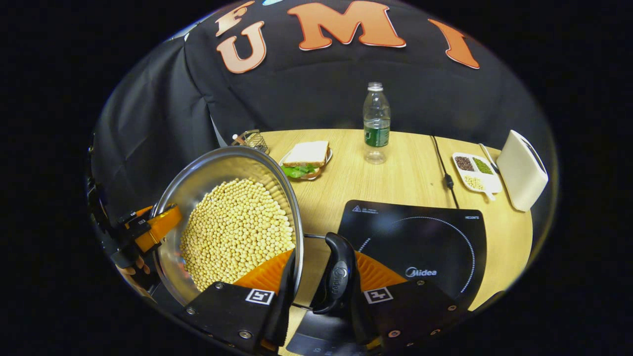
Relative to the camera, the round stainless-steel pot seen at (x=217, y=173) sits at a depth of 0.226m.
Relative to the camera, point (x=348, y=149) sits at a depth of 0.463m.
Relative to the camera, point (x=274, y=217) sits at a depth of 0.195m.
